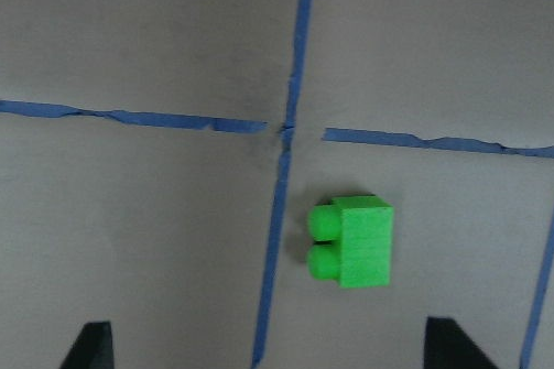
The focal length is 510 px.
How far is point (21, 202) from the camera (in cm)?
37.9
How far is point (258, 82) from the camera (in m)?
0.382
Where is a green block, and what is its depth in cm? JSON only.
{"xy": [351, 229], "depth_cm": 37.6}
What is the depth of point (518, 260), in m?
0.432
